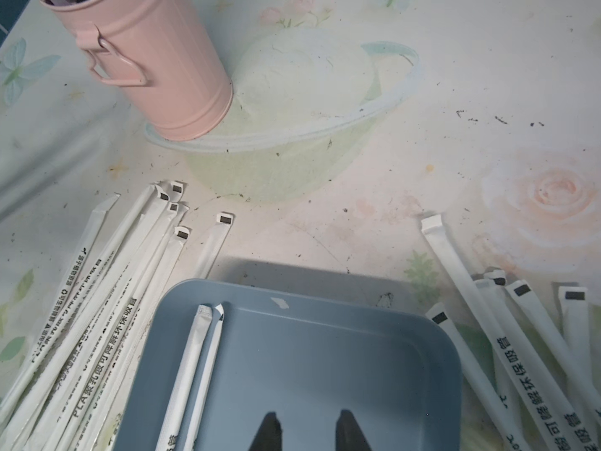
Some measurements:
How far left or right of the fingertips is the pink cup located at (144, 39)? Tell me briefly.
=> 4.5 inches left, approximately.
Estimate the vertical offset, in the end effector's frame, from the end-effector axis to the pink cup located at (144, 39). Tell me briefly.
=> Nudge it 5.1 inches up.
